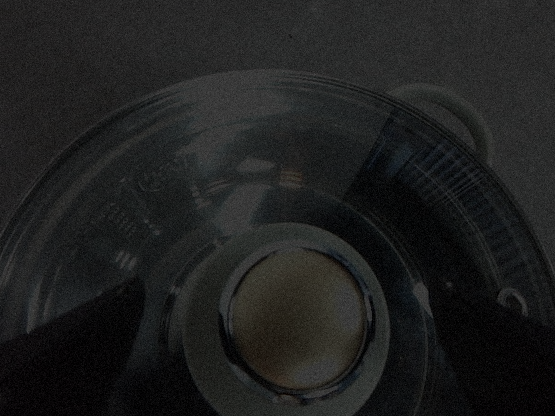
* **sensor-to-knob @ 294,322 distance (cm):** 12.3
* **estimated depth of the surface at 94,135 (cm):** 19.2
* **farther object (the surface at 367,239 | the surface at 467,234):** surface at 367,239
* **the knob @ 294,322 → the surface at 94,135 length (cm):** 12.9
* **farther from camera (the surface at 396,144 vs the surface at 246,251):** surface at 396,144
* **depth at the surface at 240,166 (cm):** 22.7
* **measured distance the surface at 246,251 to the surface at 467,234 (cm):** 12.9
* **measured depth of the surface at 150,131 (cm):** 19.8
